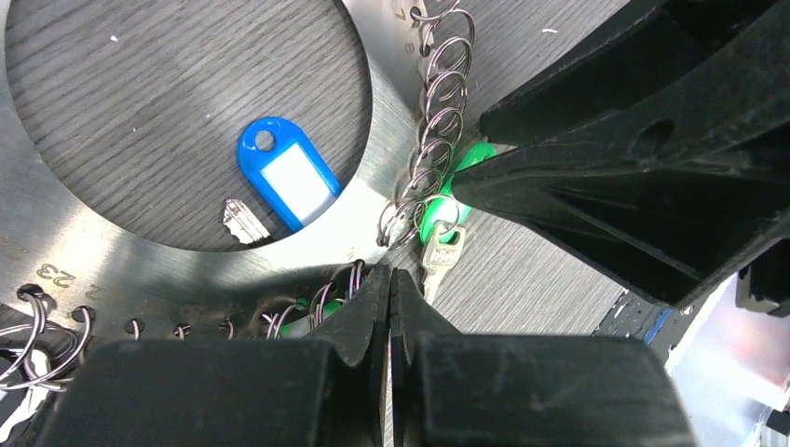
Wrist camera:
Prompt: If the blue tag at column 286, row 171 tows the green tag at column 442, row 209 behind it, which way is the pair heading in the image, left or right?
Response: left

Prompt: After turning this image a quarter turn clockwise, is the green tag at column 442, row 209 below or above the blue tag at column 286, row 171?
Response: below

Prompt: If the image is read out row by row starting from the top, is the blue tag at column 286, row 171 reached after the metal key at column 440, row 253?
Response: no

